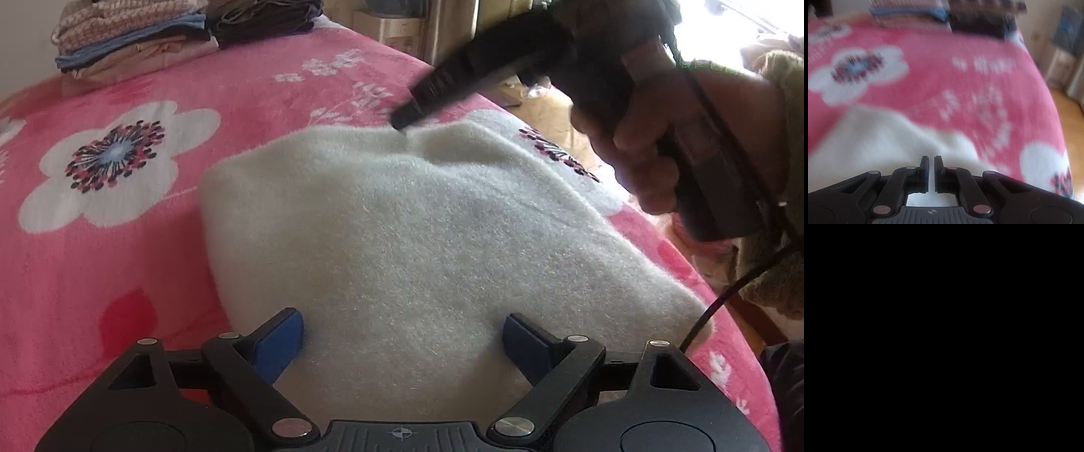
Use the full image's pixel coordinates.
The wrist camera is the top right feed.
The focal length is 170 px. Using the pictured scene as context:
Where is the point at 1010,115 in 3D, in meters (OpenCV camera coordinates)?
(0.113, 0.005, 0.283)

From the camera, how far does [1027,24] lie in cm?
129.7

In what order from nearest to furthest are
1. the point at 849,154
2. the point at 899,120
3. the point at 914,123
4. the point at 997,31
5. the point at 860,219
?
the point at 860,219
the point at 849,154
the point at 899,120
the point at 914,123
the point at 997,31

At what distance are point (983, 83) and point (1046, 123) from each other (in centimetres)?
15.3

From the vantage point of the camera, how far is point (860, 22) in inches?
24.66

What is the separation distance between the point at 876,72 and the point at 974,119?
236mm

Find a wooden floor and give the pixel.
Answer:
(1082,145)

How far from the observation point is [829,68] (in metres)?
0.355

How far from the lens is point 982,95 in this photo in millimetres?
314

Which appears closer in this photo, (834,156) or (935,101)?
(834,156)

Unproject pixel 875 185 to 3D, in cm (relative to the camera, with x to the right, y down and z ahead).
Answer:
(-3.5, 3.7, 7.5)

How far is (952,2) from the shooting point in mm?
493

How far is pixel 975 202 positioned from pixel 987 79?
318 mm

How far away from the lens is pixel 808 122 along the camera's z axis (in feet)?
0.784

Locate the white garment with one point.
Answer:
[878, 141]

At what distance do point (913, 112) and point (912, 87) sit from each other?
6.7 centimetres

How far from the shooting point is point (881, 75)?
34.6cm

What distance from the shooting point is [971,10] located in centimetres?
51.2

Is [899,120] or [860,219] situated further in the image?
[899,120]
